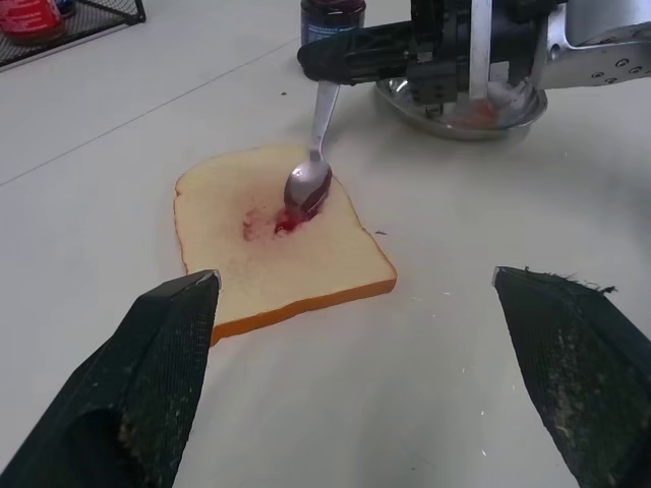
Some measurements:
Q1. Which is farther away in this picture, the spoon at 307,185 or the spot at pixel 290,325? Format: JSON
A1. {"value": "spoon at 307,185"}

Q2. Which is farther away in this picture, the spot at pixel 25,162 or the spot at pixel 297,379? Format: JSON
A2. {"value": "spot at pixel 25,162"}

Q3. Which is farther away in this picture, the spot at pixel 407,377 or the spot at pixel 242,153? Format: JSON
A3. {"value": "spot at pixel 242,153"}

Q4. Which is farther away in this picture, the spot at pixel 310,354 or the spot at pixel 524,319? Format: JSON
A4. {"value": "spot at pixel 310,354"}

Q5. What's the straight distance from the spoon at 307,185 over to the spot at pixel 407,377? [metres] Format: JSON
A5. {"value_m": 0.125}

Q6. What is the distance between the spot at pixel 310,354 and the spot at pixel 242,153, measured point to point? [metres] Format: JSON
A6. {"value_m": 0.148}

